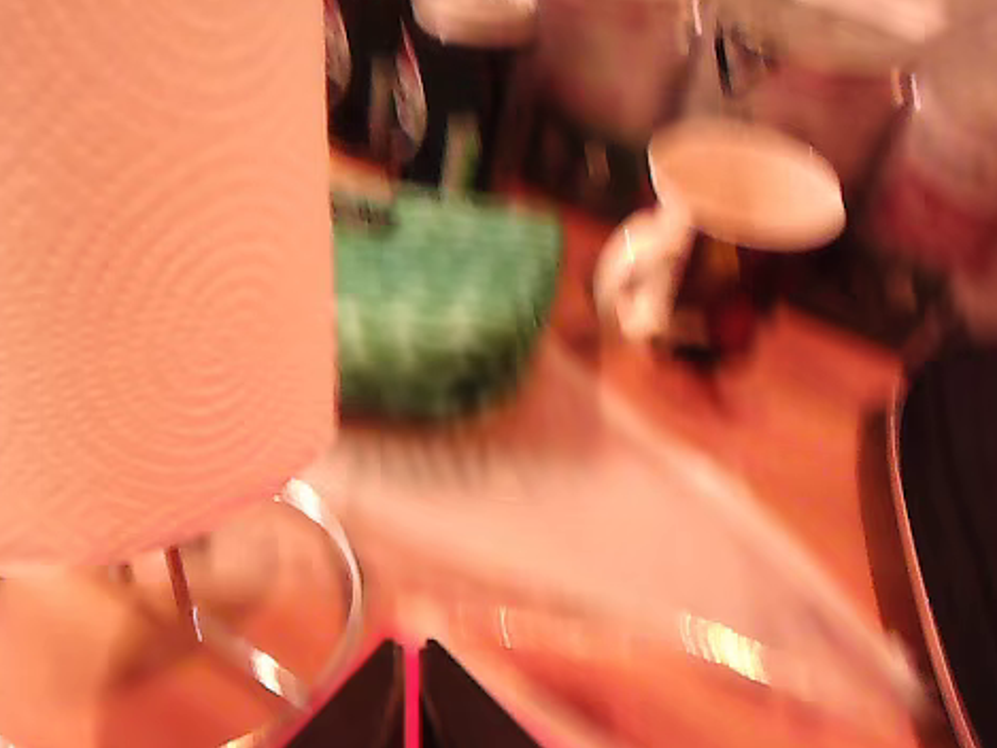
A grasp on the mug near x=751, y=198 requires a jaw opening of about 71mm.
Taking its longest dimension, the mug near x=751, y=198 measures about 110mm.
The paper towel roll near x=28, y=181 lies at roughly 164mm from the camera.
